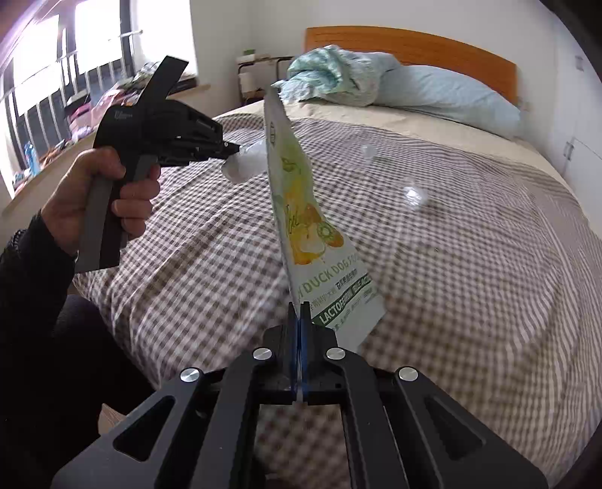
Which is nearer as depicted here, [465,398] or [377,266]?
[465,398]

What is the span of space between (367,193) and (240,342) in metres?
0.30

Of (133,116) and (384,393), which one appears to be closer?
(384,393)

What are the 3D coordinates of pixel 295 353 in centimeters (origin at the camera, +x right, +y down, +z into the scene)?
(-0.2, 4.1, 8.6)

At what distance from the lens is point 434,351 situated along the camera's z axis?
0.18m

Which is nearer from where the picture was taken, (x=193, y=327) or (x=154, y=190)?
(x=154, y=190)

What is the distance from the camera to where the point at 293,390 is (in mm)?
68

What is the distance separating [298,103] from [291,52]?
1.11 meters

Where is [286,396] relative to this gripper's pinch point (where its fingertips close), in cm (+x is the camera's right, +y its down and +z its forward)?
(-0.5, 1.4, -6.1)

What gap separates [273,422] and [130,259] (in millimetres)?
291

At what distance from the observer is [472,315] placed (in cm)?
19.6

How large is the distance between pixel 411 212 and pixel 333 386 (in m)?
0.33

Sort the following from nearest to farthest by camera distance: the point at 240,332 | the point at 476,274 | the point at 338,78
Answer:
the point at 240,332 → the point at 476,274 → the point at 338,78

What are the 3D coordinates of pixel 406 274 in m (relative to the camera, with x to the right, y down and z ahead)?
(0.122, 0.028, 0.245)

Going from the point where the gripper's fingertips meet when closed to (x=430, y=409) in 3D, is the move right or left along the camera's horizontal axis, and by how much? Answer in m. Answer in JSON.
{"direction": "right", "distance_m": 0.041}

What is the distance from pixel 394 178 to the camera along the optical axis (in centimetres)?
41.9

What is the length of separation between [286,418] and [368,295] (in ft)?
0.41

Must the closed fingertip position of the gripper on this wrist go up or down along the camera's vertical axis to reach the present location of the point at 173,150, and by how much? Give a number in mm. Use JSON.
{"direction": "up", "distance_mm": 122}

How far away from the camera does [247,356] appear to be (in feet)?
0.26

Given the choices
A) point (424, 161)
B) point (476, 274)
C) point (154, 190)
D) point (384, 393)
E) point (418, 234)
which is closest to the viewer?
point (384, 393)

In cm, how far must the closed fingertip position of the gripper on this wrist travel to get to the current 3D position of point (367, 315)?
8.7

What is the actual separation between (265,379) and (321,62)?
121.3cm

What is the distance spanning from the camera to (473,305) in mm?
206

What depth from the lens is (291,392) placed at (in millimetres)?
68

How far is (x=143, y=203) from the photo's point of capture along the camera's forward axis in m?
0.16

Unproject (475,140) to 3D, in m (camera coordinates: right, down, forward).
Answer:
(0.749, -0.465, 0.691)

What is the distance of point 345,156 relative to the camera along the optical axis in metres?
0.49
